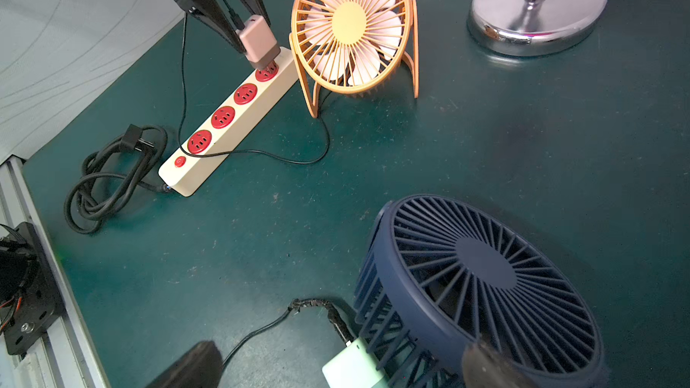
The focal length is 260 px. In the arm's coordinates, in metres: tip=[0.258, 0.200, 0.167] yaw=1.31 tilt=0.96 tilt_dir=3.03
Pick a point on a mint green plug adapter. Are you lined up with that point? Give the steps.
Mint green plug adapter: pixel (357, 383)
Where the gripper would land if lowered vertically: (371, 358)
Offset right in the picture ~ -0.012 m
Offset up in the picture ~ -0.017 m
Picture right, in the arm's axes = (cos(yaw), sin(yaw)) = (cos(1.31), sin(1.31)) = (0.258, 0.966)
Picture up, in the arm's axes = (-sin(yaw), cos(yaw)) = (-0.966, 0.258)
Move = offset right * picture right + offset up * picture up = -0.012 * (0.258, 0.966) + (-0.017) * (-0.966, 0.258) = (0.013, -0.016) m
New position = tip + move = (0.258, 0.200) + (0.013, -0.016) = (0.271, 0.184) m
Length of the move = sqrt(0.013**2 + (-0.016)**2) = 0.021 m
Lined up (within 0.02 m)? 0.021 >= 0.02, so no
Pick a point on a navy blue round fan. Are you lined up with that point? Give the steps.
Navy blue round fan: pixel (464, 286)
Where the gripper would land if lowered vertically: (371, 358)
Offset right in the picture ~ 0.060 m
Offset up in the picture ~ 0.034 m
Picture right, in the arm's axes = (cos(yaw), sin(yaw)) = (cos(1.31), sin(1.31)) = (0.258, 0.966)
Picture up, in the arm's axes = (-sin(yaw), cos(yaw)) = (-0.966, 0.258)
Move = offset right * picture right + offset up * picture up = 0.060 * (0.258, 0.966) + 0.034 * (-0.966, 0.258) = (-0.017, 0.067) m
New position = tip + move = (0.258, 0.200) + (-0.017, 0.067) = (0.241, 0.267) m
Length of the move = sqrt((-0.017)**2 + 0.067**2) = 0.069 m
Lined up (within 0.02 m)? 0.069 >= 0.02, so no
